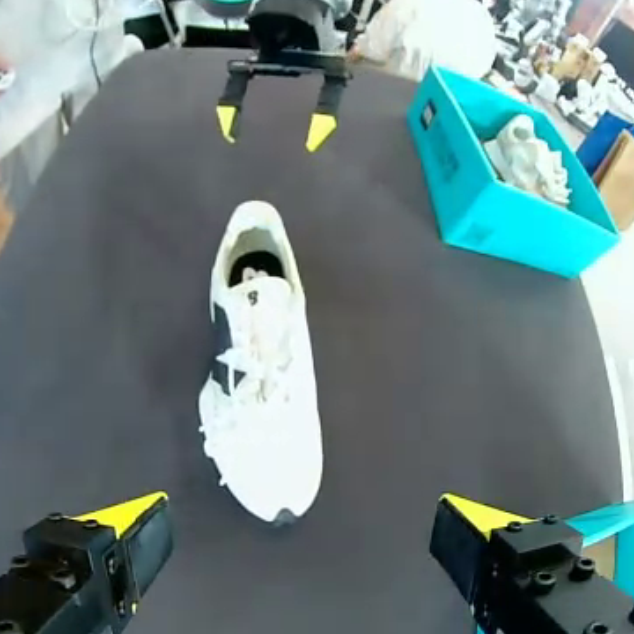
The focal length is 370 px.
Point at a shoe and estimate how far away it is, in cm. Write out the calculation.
Pixel: (258, 404)
Edge pixels: (212, 368), (312, 358)
Span in the image = √((312 − 212)² + (368 − 358)²) = 100 px
Real span ≈ 8.7 cm
Distance from the camera = focal length × real span / span in the image = 370 × 8.7 / 100 = 32.2 cm
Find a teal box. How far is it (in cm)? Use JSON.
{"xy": [485, 215], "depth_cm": 43.0}
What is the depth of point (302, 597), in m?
0.317
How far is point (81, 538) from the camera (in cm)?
6.4
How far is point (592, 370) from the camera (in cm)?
48.5
